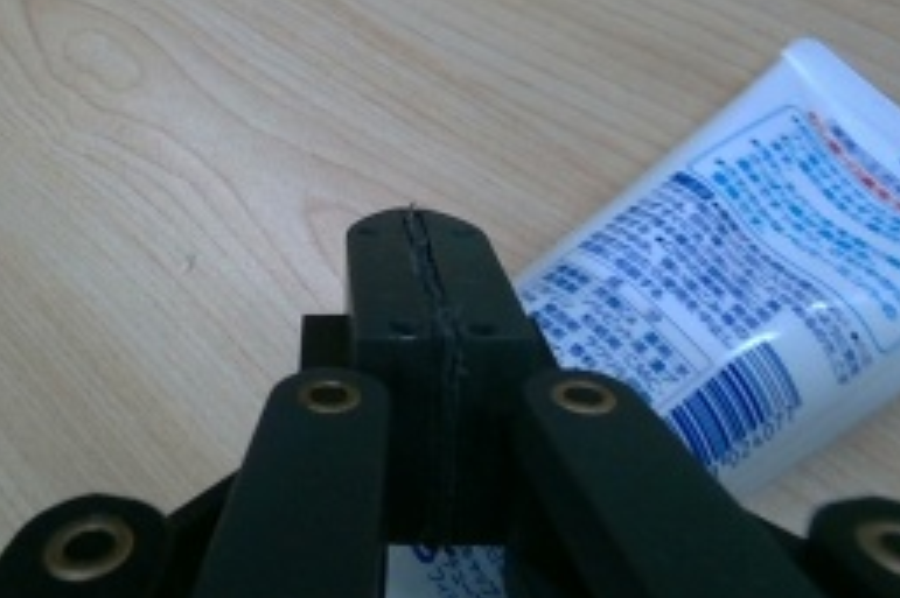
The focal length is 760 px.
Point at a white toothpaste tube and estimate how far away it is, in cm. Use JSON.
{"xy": [856, 278], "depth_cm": 12.5}
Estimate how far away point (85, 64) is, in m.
0.18
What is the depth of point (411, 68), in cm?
16.8
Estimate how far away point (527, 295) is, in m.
0.13
